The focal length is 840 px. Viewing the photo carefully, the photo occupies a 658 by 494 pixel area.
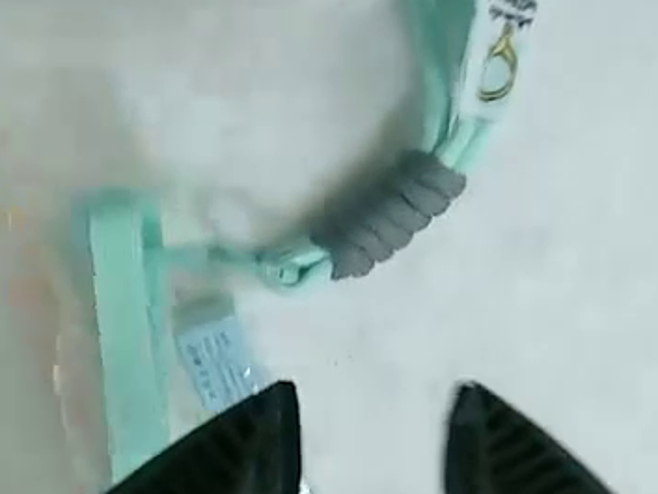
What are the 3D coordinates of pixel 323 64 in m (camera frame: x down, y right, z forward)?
(-0.044, -0.001, 0.208)

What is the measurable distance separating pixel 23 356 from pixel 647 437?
170mm

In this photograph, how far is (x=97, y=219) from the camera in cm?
20.7

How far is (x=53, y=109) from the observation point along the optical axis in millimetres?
206

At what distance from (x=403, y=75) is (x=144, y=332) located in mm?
90

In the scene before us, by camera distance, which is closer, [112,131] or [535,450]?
[535,450]

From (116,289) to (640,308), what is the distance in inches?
5.40

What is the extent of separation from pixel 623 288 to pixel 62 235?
14.6cm

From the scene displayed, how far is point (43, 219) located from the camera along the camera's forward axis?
210mm

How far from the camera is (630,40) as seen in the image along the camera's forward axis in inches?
8.31

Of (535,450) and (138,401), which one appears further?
(138,401)

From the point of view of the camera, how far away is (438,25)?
0.207m

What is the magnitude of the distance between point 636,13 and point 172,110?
0.381ft

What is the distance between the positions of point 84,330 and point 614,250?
13.9 cm

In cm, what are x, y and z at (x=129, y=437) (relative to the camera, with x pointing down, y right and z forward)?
(4.9, -5.1, 21.4)

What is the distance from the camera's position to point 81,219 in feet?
0.692

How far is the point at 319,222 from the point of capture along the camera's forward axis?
0.214 metres

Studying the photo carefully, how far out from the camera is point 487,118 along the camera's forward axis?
211 millimetres

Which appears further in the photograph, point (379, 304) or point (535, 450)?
point (379, 304)

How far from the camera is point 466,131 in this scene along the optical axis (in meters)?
0.211

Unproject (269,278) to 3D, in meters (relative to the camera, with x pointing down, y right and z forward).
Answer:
(0.008, -0.015, 0.215)
